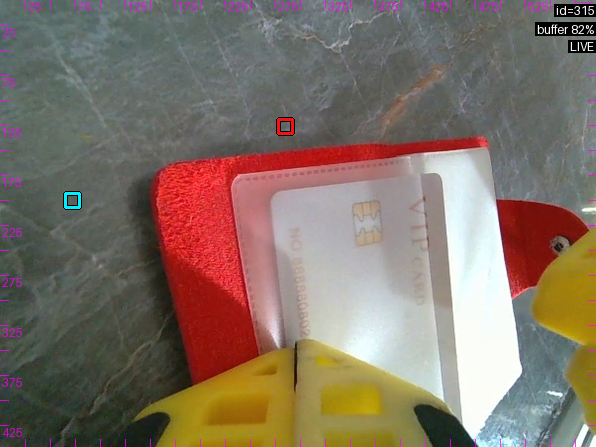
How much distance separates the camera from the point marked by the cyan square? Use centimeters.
Approximately 7.0 cm.
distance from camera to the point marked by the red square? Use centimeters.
Approximately 10.3 cm.
